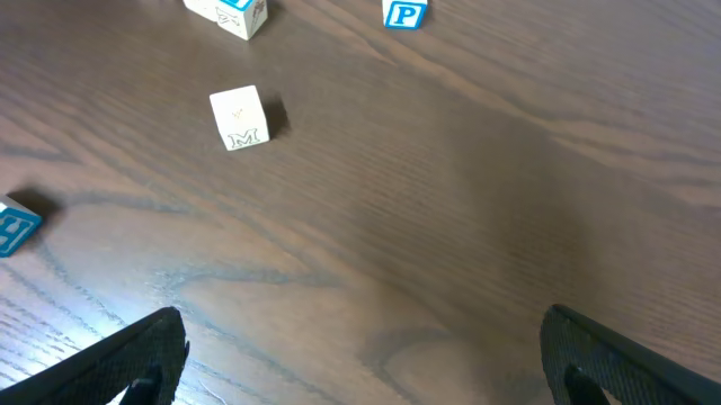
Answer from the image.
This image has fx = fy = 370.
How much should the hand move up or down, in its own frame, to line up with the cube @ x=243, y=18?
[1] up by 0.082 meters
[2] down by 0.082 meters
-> [1]
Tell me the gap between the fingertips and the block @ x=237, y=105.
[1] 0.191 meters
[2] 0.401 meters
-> [1]
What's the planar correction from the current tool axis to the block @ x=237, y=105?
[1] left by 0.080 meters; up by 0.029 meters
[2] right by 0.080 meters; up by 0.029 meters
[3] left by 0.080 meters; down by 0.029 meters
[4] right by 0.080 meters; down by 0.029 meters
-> [1]
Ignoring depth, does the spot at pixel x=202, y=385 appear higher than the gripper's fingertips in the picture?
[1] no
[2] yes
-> [1]
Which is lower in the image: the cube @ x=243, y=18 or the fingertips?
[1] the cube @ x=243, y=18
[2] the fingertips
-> [2]
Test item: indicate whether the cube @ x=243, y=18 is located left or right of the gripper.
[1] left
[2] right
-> [1]
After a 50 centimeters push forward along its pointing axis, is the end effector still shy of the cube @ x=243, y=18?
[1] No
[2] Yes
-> [1]
